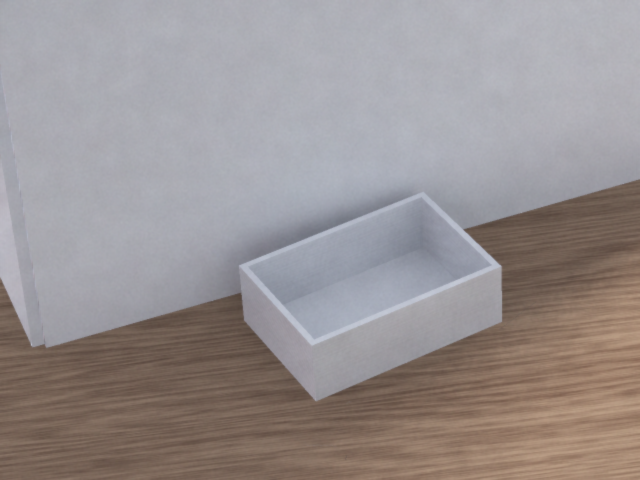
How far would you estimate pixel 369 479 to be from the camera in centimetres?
125.1

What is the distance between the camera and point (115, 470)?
1.266 m

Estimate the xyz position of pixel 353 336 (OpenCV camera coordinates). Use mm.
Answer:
(17, 49, 1286)

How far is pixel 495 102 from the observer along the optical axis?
4.456ft

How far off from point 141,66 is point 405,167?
17.5 cm

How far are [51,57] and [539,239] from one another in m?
0.309

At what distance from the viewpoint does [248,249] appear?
1.355 metres

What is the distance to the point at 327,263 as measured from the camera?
1.356 meters

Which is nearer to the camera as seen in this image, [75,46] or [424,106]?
[75,46]

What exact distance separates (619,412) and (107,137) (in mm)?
294

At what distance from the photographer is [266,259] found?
133.1 cm

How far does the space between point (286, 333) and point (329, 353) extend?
29mm

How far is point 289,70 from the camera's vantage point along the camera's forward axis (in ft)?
4.251

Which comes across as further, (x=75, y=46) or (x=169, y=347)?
(x=169, y=347)

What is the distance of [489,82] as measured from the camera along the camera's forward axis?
1349 millimetres

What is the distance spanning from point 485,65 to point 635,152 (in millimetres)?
125

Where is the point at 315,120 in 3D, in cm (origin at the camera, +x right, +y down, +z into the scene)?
(-0.2, -6.3, 132.1)

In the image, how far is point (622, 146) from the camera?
4.628 ft

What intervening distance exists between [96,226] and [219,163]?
72mm

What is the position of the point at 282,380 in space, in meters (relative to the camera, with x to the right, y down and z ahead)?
(-0.019, 0.073, 1.312)
